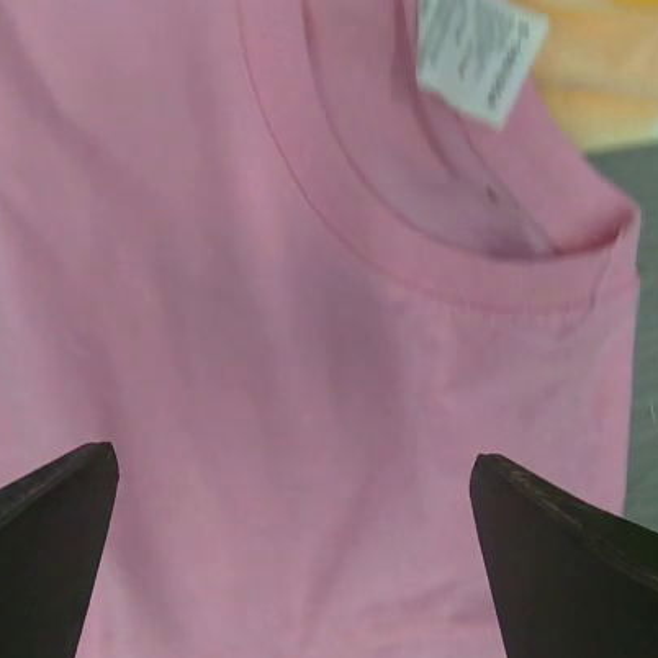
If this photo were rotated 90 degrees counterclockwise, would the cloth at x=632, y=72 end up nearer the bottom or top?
top
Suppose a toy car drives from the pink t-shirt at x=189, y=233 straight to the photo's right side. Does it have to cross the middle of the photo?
yes
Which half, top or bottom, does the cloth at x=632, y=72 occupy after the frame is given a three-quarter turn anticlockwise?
bottom
